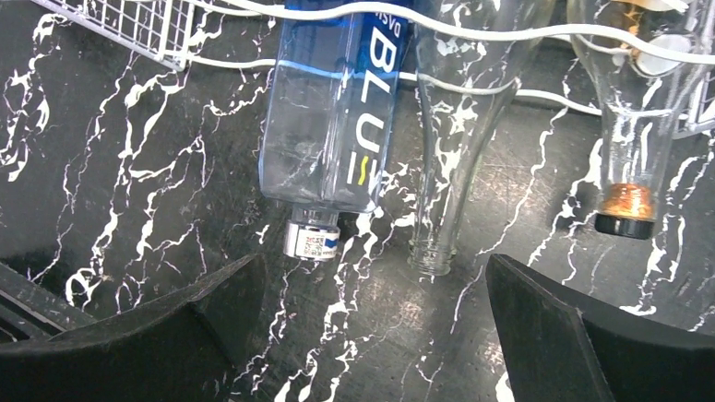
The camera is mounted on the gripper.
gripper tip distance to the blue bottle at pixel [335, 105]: 11.1 centimeters
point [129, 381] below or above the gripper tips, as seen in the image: below
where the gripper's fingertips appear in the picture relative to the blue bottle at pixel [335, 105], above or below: below
